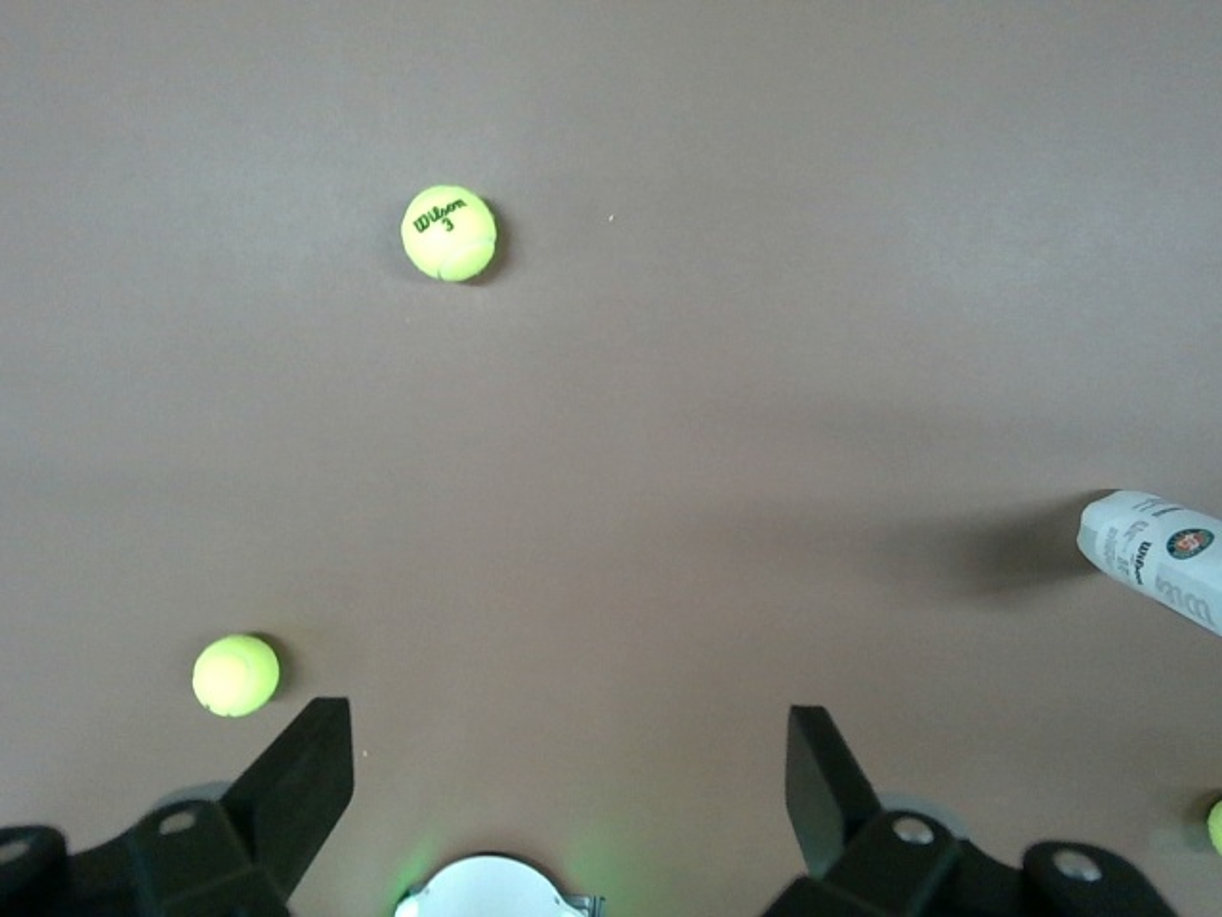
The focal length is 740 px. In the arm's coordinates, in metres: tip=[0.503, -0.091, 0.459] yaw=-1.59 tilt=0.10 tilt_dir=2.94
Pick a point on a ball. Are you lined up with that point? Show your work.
Ball: pixel (447, 220)
Going straight down, the gripper lands at: (614, 439)
Error right in the picture: about -0.113 m
Error up in the picture: about 0.170 m
Picture right, in the arm's axes = (cos(yaw), sin(yaw)) = (cos(-1.59), sin(-1.59)) = (-0.019, -1.000)
Picture up, in the arm's axes = (-sin(yaw), cos(yaw)) = (1.000, -0.019)
Move = error right * picture right + error up * picture up = -0.113 * (-0.019, -1.000) + 0.170 * (1.000, -0.019) = (0.172, 0.110) m
New position = tip + move = (0.503, -0.091) + (0.172, 0.110) = (0.675, 0.019) m
Length of the move = sqrt(0.172^2 + 0.110^2) = 0.204 m
Lined up (within 0.02 m)? 0.204 >= 0.02, so no
